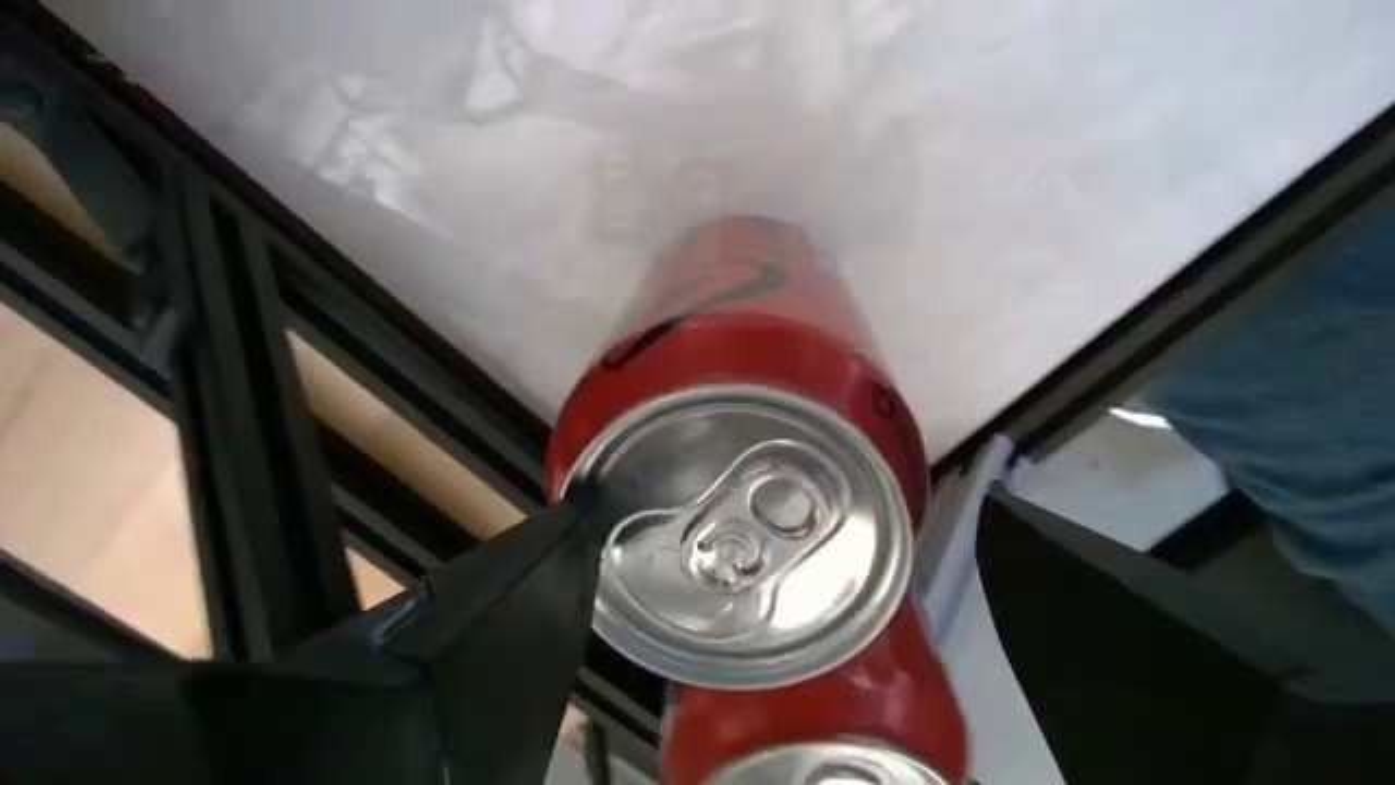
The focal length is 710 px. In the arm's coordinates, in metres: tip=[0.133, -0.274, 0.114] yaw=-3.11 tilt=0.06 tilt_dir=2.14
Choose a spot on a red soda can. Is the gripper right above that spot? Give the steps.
Red soda can: at (742, 472)
Spot straight below the gripper: (769, 522)
Error right in the picture: about -0.004 m
Error up in the picture: about 0.009 m
Picture right, in the arm's axes = (cos(yaw), sin(yaw)) = (cos(-3.11), sin(-3.11)) = (-1.000, -0.032)
Picture up, in the arm's axes = (-sin(yaw), cos(yaw)) = (0.032, -1.000)
Move = error right * picture right + error up * picture up = -0.004 * (-1.000, -0.032) + 0.009 * (0.032, -1.000) = (0.004, -0.009) m
New position = tip + move = (0.133, -0.274) + (0.004, -0.009) = (0.137, -0.283) m
Distance to move = sqrt(0.004^2 + (-0.009)^2) = 0.010 m
Lined up (within 0.02 m)? 0.010 < 0.02, so yes
